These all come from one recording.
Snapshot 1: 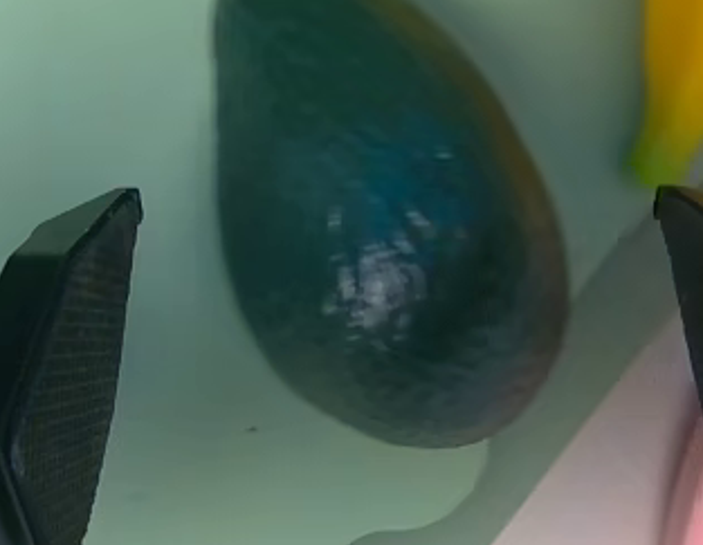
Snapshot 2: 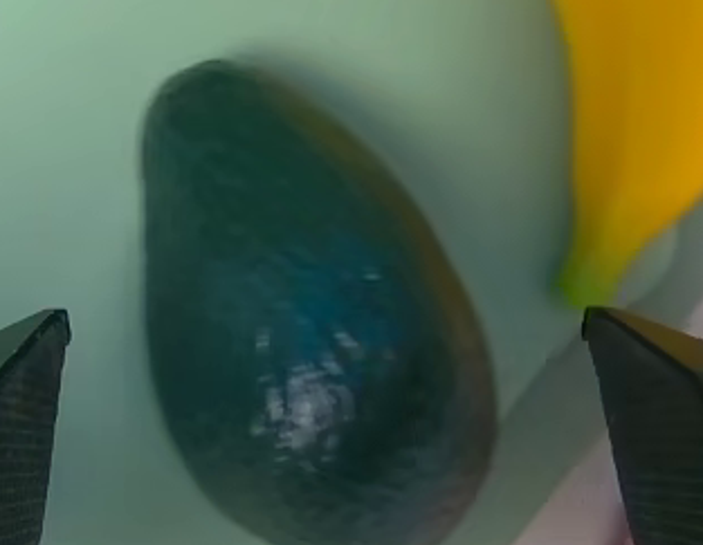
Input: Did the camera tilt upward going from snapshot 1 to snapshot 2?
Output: yes
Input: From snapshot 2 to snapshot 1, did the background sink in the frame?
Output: no
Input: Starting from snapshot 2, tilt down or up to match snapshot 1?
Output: down
